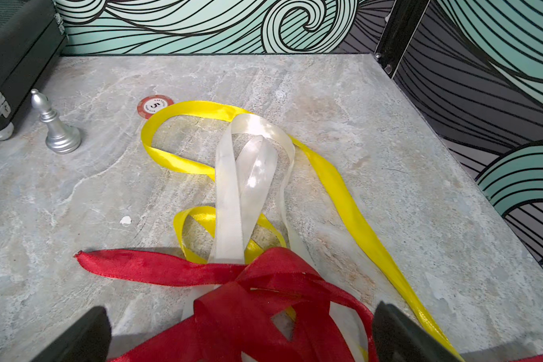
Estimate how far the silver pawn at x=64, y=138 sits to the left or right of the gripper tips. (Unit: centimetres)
16.3 cm left to line up with the silver pawn at x=64, y=138.
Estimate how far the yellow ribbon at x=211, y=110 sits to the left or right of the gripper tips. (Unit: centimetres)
3.0 cm left to line up with the yellow ribbon at x=211, y=110.
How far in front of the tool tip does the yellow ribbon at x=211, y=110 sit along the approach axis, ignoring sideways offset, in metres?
Roughly 0.235 m.
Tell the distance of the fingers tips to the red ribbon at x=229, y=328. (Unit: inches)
Distance is 2.5 in.
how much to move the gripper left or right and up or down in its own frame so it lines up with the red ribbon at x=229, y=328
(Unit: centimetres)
To line the gripper up with the red ribbon at x=229, y=328 in its own frame, it should move 0.4 cm left and 5.3 cm down.
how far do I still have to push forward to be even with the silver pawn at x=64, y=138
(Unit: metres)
Roughly 0.173 m.
